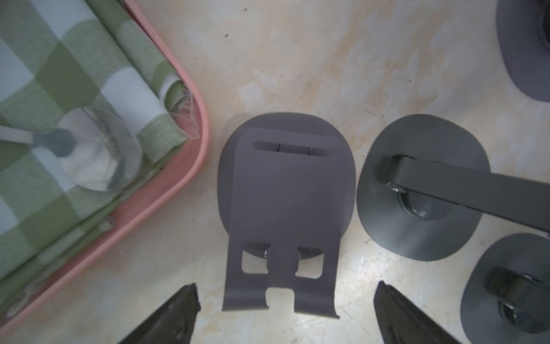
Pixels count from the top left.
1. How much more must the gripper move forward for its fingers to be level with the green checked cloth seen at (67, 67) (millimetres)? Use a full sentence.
Measured along the approach axis, the fingertips are short of the green checked cloth seen at (67, 67) by 42 millimeters.
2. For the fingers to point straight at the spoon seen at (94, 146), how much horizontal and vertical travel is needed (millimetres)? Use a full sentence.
In its own frame, the gripper should go toward the spoon seen at (94, 146) by 88 millimeters to the left and 61 millimeters up.
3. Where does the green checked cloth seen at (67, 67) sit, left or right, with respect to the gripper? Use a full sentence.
For alignment with the green checked cloth seen at (67, 67), the direction of travel is left.
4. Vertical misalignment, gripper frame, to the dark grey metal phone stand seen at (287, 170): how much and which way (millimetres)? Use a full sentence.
The gripper's vertical error to the dark grey metal phone stand seen at (287, 170), expressed in its own frame, is 50 millimeters up.
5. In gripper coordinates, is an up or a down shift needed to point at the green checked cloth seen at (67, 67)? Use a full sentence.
To aim directly at the green checked cloth seen at (67, 67), the end effector must shift, in its own frame, up.
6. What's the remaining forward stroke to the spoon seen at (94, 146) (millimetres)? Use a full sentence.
The gripper's remaining advance to be level with the spoon seen at (94, 146) is 26 millimeters.
